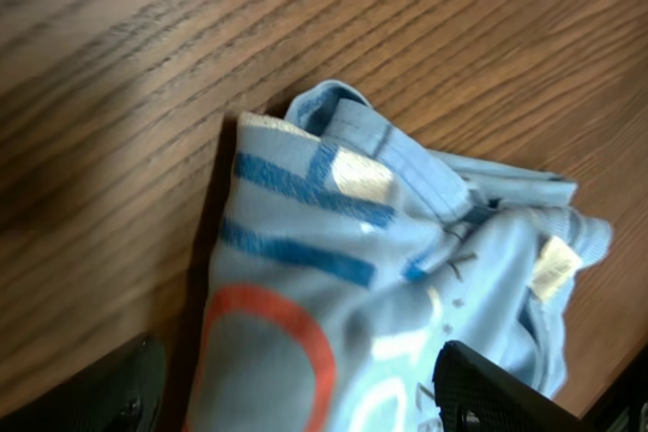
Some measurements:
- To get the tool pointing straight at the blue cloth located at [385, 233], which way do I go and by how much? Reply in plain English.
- Adjust 2.8 cm to the right and 1.1 cm up.
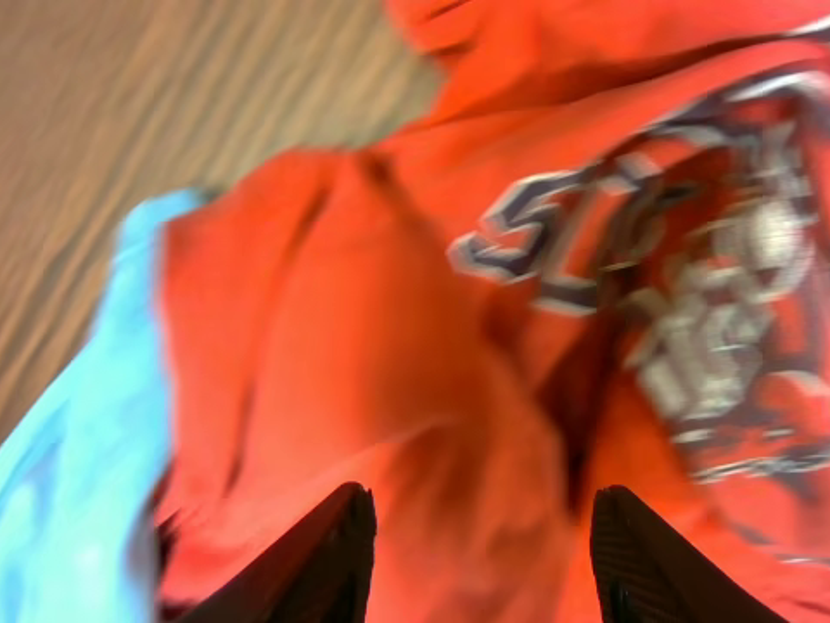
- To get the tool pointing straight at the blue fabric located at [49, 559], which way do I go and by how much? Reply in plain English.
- Adjust 12.6 cm to the left and 6.2 cm down.
